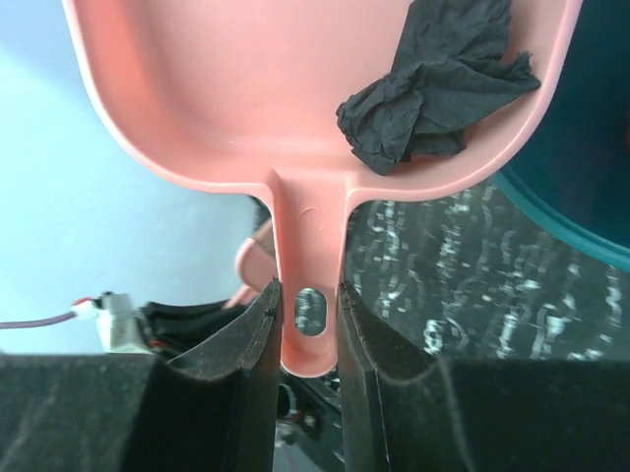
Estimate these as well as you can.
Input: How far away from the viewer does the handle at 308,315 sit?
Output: roughly 75.6 cm
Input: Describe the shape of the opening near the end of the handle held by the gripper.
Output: rounded oval
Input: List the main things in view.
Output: pink dustpan, dark crumpled wad, teal container, patterned cloth, gripper fingers, robotic equipment
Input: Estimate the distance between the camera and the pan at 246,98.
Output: roughly 14.2 cm
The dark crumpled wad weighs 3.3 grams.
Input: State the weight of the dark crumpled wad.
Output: The dark crumpled wad weighs 3.3 grams.
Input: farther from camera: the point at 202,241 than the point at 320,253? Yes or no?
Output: yes
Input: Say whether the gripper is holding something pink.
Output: Yes, the gripper is holding something pink.
